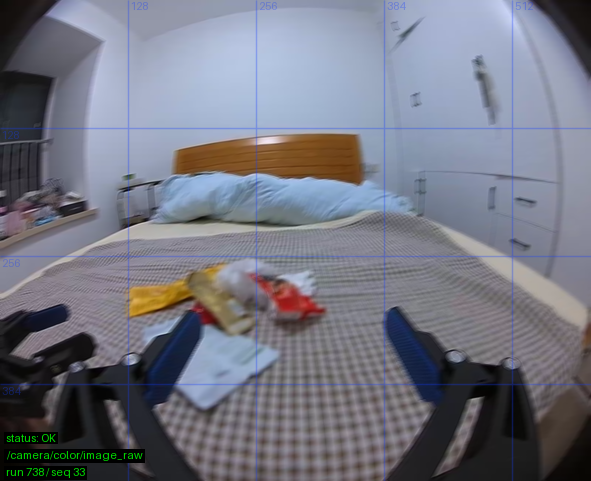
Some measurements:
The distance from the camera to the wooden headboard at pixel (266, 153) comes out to 1.9 m.
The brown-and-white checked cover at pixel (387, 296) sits 0.4 m from the camera.
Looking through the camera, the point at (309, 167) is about 2.0 m away.
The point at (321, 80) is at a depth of 1.8 m.
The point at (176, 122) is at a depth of 1.9 m.
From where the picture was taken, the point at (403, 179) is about 2.0 m away.
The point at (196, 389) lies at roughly 0.2 m from the camera.
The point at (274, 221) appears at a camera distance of 1.0 m.
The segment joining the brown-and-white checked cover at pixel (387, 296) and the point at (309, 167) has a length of 1.8 m.
